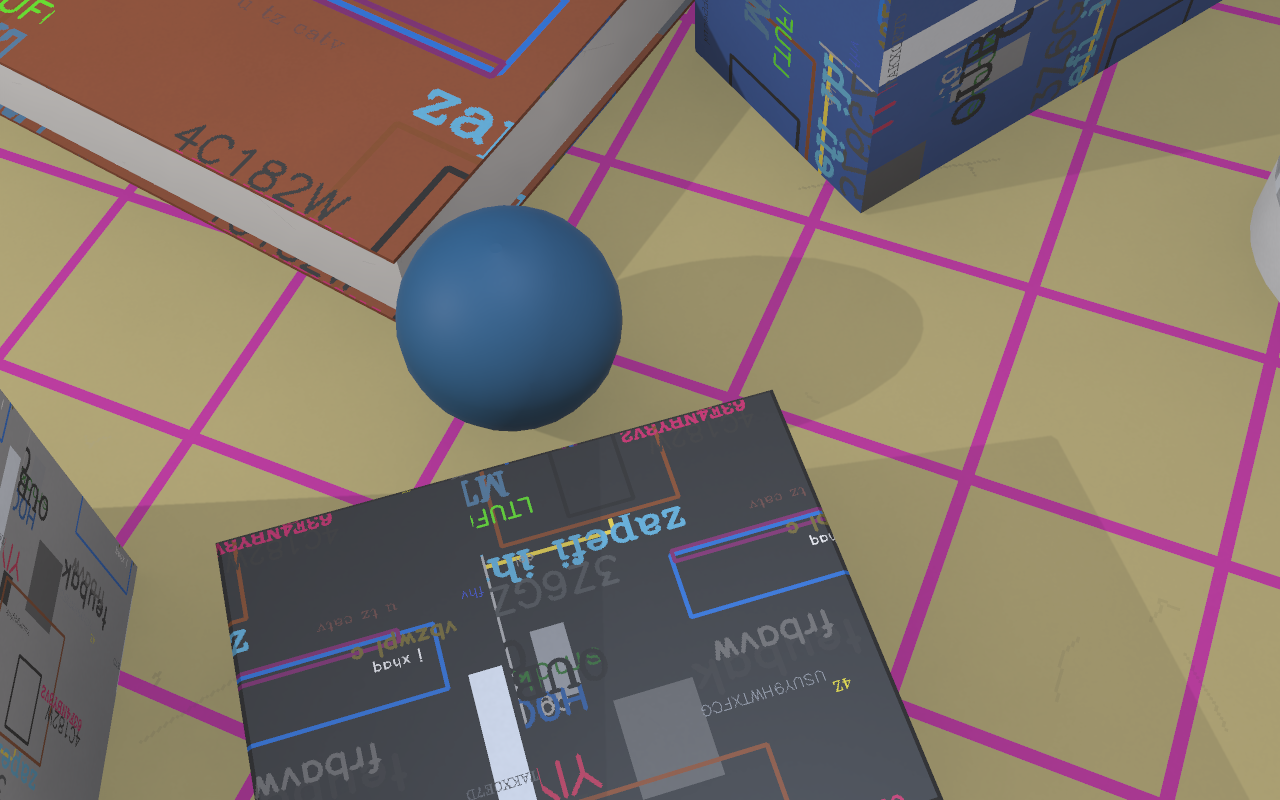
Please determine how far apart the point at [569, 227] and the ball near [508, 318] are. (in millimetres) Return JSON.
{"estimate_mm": 23}

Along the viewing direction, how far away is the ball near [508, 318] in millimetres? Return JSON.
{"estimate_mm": 234}

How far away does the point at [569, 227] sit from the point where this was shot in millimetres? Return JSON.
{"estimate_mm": 247}

